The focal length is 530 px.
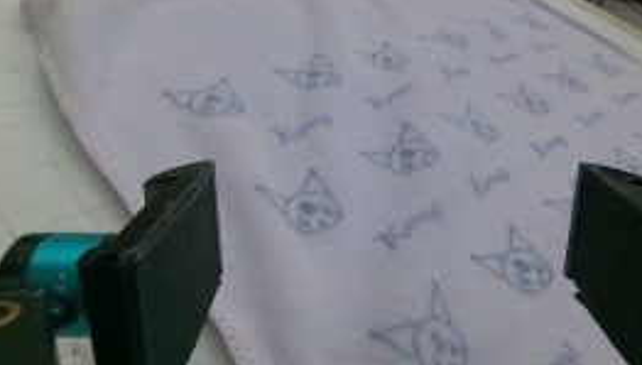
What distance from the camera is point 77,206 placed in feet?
0.516

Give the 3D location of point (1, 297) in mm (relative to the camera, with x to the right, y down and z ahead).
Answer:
(-40, 14, 67)

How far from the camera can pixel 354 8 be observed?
1.031ft

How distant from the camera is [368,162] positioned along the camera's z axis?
20.7 centimetres

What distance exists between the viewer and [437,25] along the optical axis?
33.1cm

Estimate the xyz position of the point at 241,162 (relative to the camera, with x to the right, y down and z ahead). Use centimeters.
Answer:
(-2.8, -0.7, 18.9)

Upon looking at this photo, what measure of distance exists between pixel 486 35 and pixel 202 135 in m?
0.227

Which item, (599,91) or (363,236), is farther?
(599,91)

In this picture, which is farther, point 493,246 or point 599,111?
point 599,111

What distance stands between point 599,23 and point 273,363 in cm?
42.2

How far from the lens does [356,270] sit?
6.49 inches

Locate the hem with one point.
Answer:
(133, 184)

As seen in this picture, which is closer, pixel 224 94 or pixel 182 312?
pixel 182 312

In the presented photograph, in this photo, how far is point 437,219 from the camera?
191mm

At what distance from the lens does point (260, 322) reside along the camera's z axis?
14.4 cm

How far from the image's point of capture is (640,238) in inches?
3.11

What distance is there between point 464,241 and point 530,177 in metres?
0.061

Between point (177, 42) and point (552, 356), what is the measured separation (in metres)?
0.192
